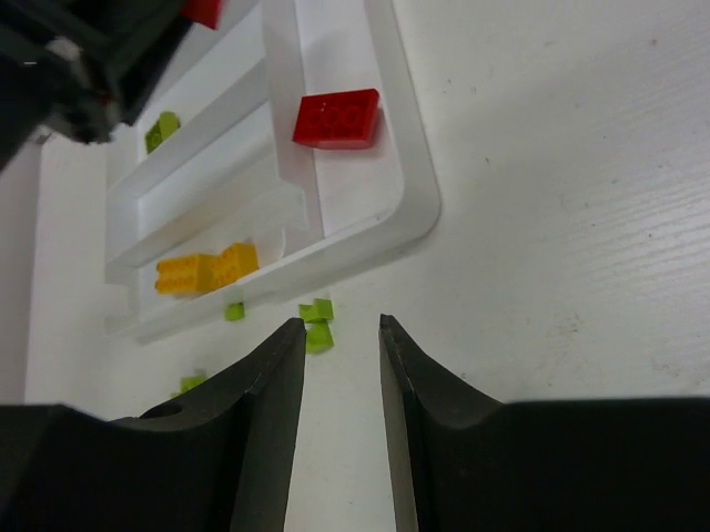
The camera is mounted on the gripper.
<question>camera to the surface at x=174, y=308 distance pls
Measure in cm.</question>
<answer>34.2 centimeters.</answer>
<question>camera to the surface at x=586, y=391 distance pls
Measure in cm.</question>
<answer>19.6 centimeters.</answer>
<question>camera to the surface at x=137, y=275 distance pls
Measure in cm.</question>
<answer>45.8 centimeters.</answer>
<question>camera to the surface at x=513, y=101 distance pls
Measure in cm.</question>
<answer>23.5 centimeters.</answer>
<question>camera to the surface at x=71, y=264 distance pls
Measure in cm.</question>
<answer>58.6 centimeters.</answer>
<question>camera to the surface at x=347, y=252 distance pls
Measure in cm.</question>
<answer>26.0 centimeters.</answer>
